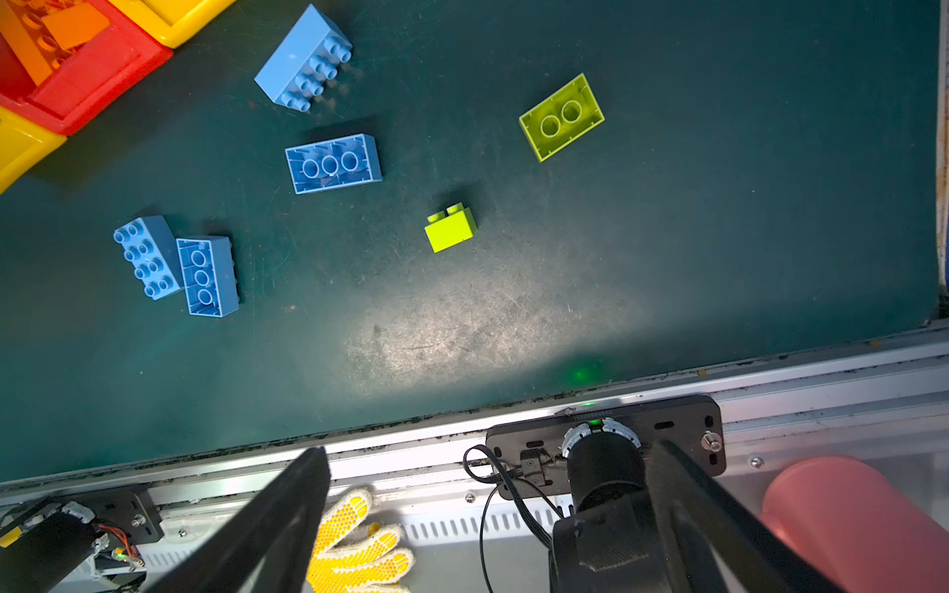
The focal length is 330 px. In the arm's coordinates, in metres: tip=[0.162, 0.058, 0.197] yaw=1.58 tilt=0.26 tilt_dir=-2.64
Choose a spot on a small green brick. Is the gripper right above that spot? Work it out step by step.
Small green brick: pixel (451, 229)
Going straight down, the gripper lands at: (501, 283)
Gap right in the image ≈ -0.036 m
Gap up in the image ≈ 0.044 m
Image right, in the arm's axes = (cos(yaw), sin(yaw)) = (cos(1.58), sin(1.58)) = (-0.009, 1.000)
Image up, in the arm's axes = (-sin(yaw), cos(yaw)) = (-1.000, -0.009)
Move = gap right × image right + gap up × image up = -0.036 × (-0.009, 1.000) + 0.044 × (-1.000, -0.009) = (-0.044, -0.036) m
Target = tip + move = (0.162, 0.058) + (-0.044, -0.036) = (0.118, 0.022) m
Length of the move = √((-0.044)² + (-0.036)²) = 0.057 m
Lined up (within 0.02 m)? 0.057 ≥ 0.02, so no
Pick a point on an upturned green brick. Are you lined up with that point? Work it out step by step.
Upturned green brick: pixel (562, 116)
Going straight down, the gripper lands at: (501, 283)
Gap right in the image ≈ 0.040 m
Gap up in the image ≈ 0.115 m
Image right, in the arm's axes = (cos(yaw), sin(yaw)) = (cos(1.58), sin(1.58)) = (-0.009, 1.000)
Image up, in the arm's axes = (-sin(yaw), cos(yaw)) = (-1.000, -0.009)
Move = gap right × image right + gap up × image up = 0.040 × (-0.009, 1.000) + 0.115 × (-1.000, -0.009) = (-0.115, 0.039) m
Target = tip + move = (0.162, 0.058) + (-0.115, 0.039) = (0.047, 0.097) m
Length of the move = √((-0.115)² + 0.039²) = 0.121 m
Lined up (within 0.02 m)? 0.121 ≥ 0.02, so no
